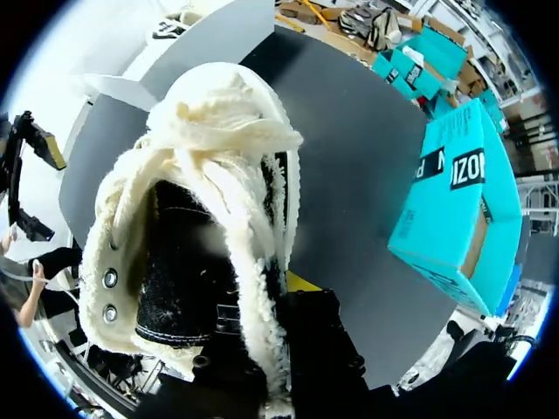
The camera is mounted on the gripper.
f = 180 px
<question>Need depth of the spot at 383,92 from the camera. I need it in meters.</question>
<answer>0.270 meters</answer>
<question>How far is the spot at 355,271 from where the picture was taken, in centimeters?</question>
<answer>26.8 centimeters</answer>
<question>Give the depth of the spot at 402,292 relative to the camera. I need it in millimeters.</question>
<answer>273 millimeters</answer>
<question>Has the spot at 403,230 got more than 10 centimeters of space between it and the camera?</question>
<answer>Yes</answer>
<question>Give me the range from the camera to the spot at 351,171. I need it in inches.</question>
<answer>10.5 inches</answer>
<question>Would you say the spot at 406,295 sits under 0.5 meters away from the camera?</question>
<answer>Yes</answer>
